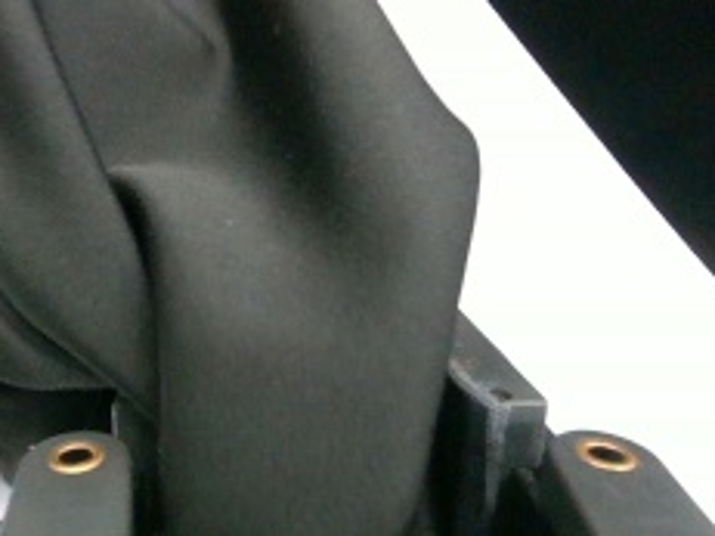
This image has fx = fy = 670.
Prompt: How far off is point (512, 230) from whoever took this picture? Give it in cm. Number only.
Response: 33.8

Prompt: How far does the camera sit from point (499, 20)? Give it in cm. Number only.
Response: 45.1

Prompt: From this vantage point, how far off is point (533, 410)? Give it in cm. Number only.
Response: 7.5

